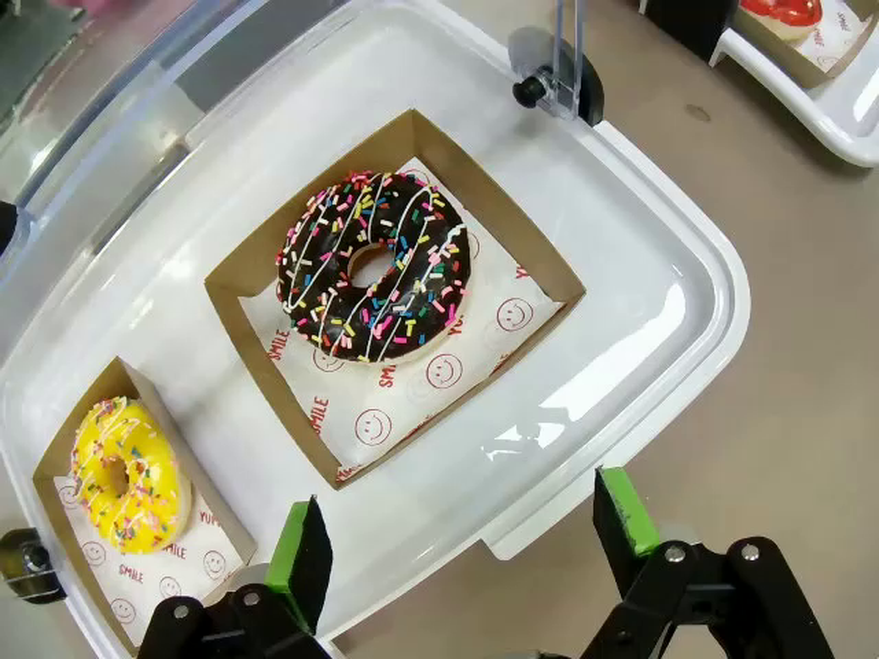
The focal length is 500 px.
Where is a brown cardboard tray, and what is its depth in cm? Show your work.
Position in the image: (249, 268)
Endpoints: (263, 391), (508, 198)
Size in the image = √((508 - 263)² + (391 - 198)²) = 312 px
Actual size ≈ 14.9 cm
Distance = focal length · actual size / size in the image = 500 · 14.9 / 312 = 23.9 cm
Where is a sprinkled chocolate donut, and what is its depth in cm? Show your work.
Position in the image: (382, 321)
Endpoints: (279, 267), (469, 267)
Size in the image = 469 - 279 = 190 px
Actual size ≈ 8.9 cm
Distance = focal length · actual size / size in the image = 500 · 8.9 / 190 = 23.4 cm
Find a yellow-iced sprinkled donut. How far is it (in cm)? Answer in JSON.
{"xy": [132, 488], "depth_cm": 22.7}
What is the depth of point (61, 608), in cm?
26.6
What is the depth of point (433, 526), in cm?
22.9
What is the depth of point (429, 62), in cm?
27.2
